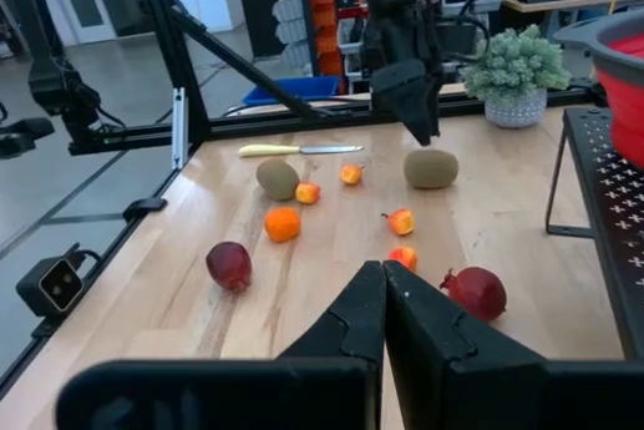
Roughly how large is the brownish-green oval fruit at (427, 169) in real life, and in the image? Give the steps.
Real size ≈ 6.9 cm
Edges: (404, 169), (457, 169)
Apparent size = 457 - 404 = 53 px
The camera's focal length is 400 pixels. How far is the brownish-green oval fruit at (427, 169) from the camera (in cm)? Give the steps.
Distance = focal length · real size / apparent size = 400 · 6.9 / 53 = 52.1 cm
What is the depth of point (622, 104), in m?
0.241
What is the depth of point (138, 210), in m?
0.575
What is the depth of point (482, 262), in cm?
41.0
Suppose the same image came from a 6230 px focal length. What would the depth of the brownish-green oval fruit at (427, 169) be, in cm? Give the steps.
Distance = focal length · real size / apparent size = 6230 · 6.9 / 53 = 811.1 cm
